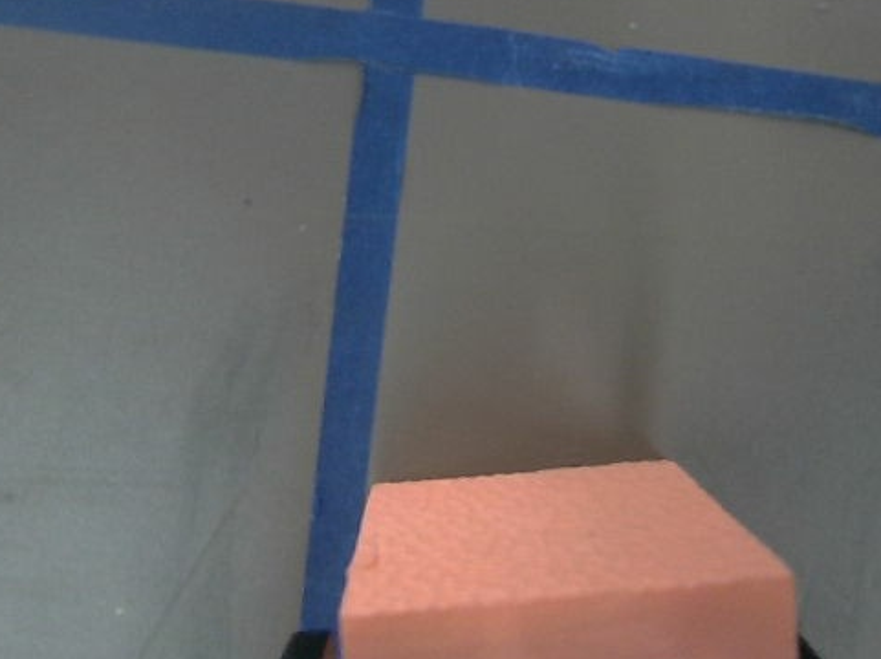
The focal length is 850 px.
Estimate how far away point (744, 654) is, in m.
0.112
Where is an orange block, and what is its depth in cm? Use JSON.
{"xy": [559, 628], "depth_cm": 11.0}
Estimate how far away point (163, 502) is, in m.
0.164
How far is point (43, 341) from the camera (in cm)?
15.9
